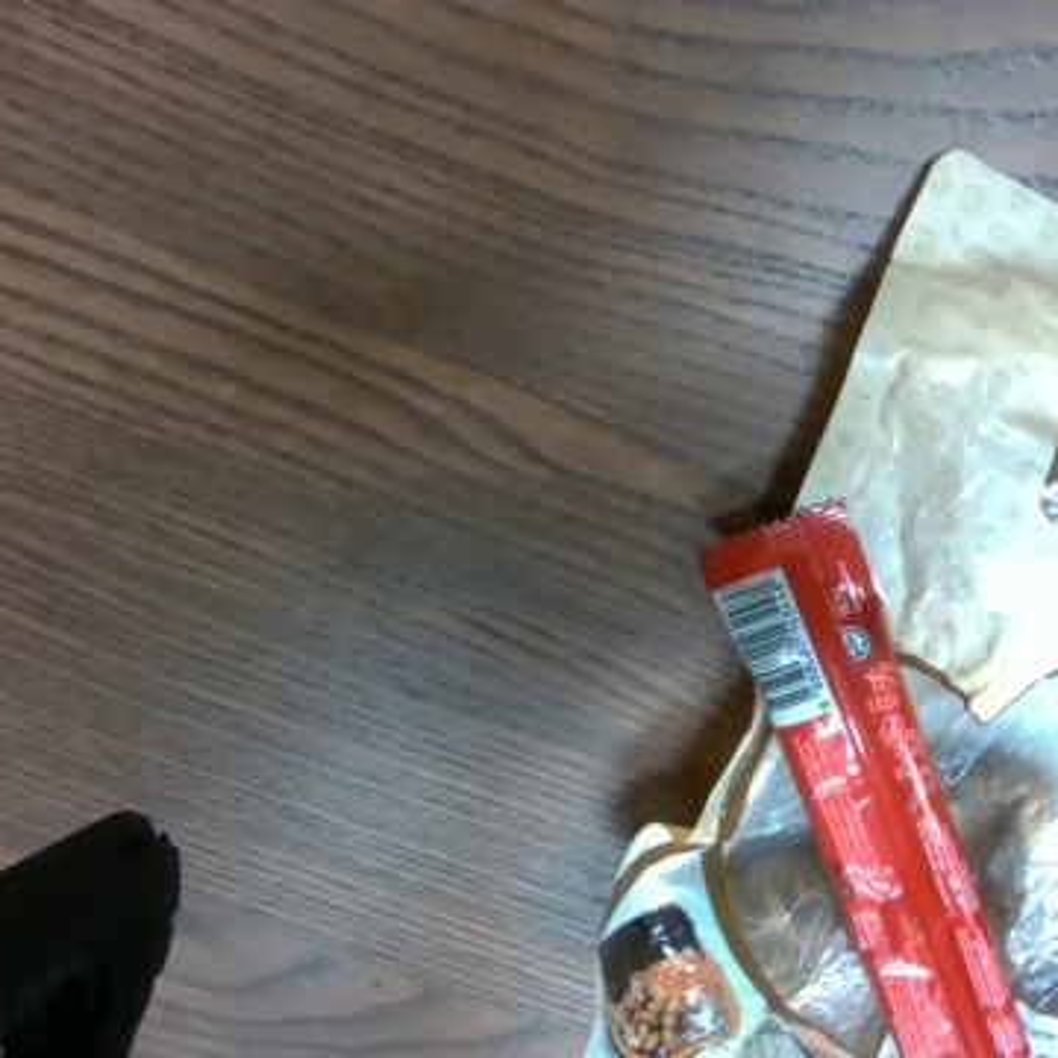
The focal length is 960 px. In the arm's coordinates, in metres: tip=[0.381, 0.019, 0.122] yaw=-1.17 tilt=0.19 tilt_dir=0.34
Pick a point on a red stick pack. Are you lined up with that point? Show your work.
Red stick pack: at (786, 574)
Where the gripper would land: (651, 529)
Offset right in the image ≈ 0.029 m
Offset up in the image ≈ -0.004 m
Image right, in the arm's axes = (cos(yaw), sin(yaw)) = (cos(-1.17), sin(-1.17)) = (0.390, -0.921)
Image up, in the arm's axes = (-sin(yaw), cos(yaw)) = (0.921, 0.390)
Move = offset right × image right + offset up × image up = 0.029 × (0.390, -0.921) + (-0.004) × (0.921, 0.390) = (0.008, -0.028) m
Target = tip + move = (0.381, 0.019) + (0.008, -0.028) = (0.389, -0.009) m
Distance to move = √(0.008² + (-0.028)²) = 0.029 m
Lined up (within 0.02 m)? 0.029 ≥ 0.02, so no
